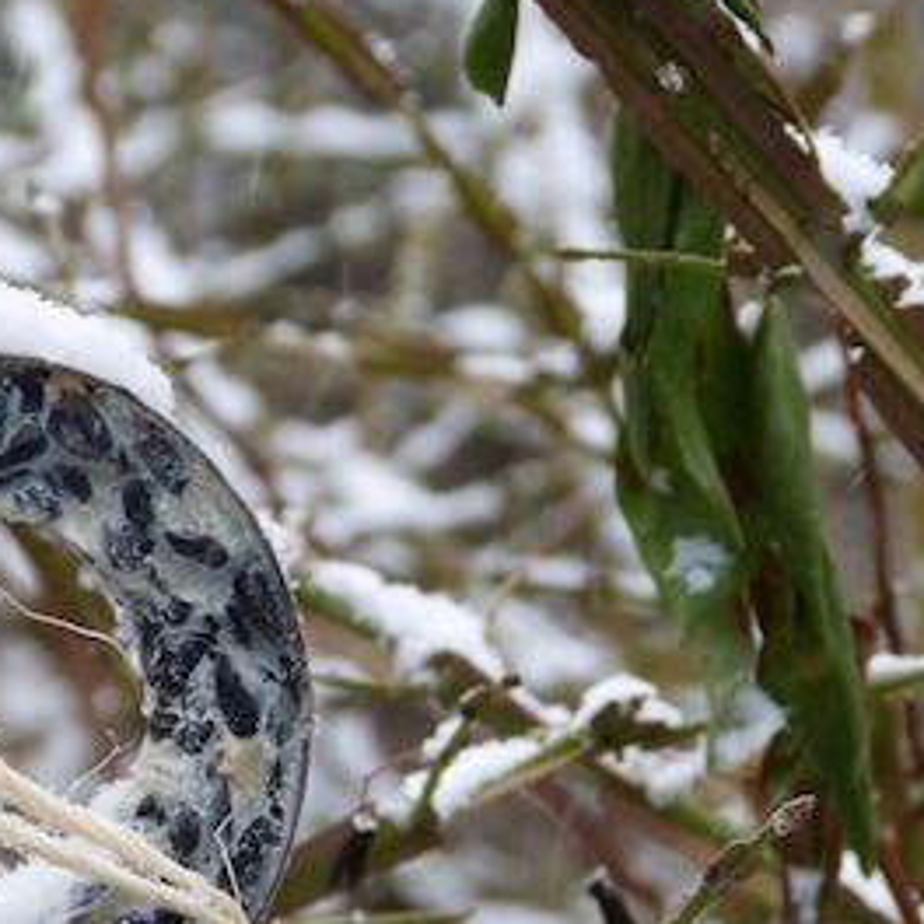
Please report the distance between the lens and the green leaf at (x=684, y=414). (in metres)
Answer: approx. 0.535 metres
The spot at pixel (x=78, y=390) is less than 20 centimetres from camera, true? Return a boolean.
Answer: false
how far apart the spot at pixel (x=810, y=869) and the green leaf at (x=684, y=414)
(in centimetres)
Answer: approx. 7.8 centimetres
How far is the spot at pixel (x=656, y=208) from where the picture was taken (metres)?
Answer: approx. 0.532 metres
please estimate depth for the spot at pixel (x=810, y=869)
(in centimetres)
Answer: approx. 57.1 centimetres
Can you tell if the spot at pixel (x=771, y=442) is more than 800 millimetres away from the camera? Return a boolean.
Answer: false
